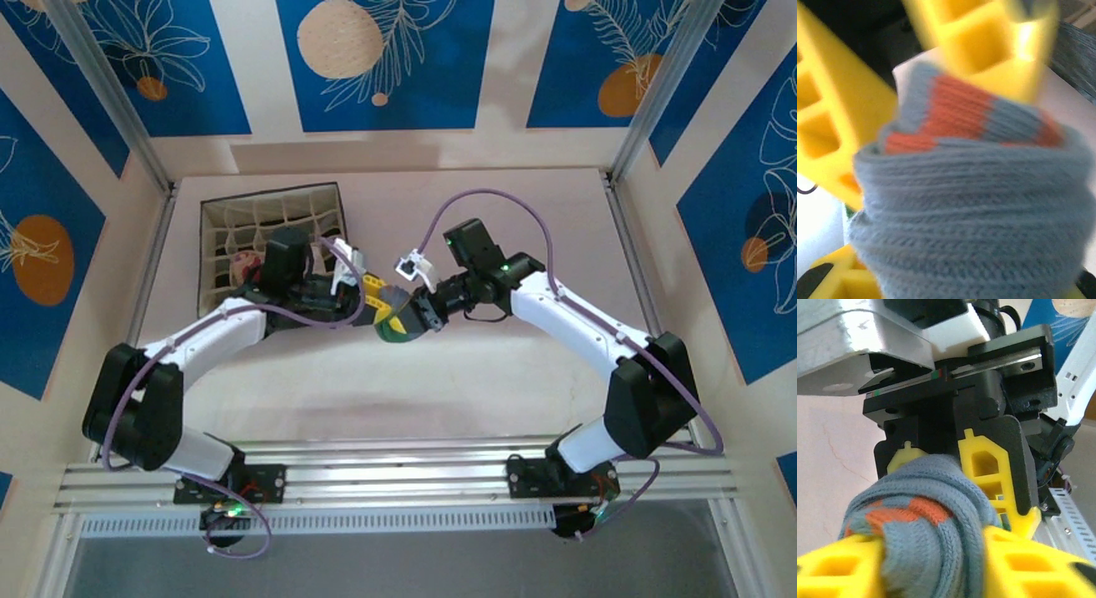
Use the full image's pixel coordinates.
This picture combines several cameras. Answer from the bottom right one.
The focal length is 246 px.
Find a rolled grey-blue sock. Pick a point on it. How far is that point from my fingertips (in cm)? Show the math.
Where the fingertips would meet: at (934, 539), depth ≈ 9.4 cm
Rolled grey-blue sock: at (930, 486), depth ≈ 7.9 cm
Forward = object depth − fingertip depth = 7.9 − 9.4 = -1.5 cm
Right of the fingertips ≈ -0.2 cm
Down from the fingertips ≈ -2.3 cm
Straight-line distance = √(forward² + right² + down²) = √((-1.5)² + (-0.2)² + (-2.3)²) = 2.8 cm
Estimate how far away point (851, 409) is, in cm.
55.1
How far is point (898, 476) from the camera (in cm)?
8.9
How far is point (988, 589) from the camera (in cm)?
7.3
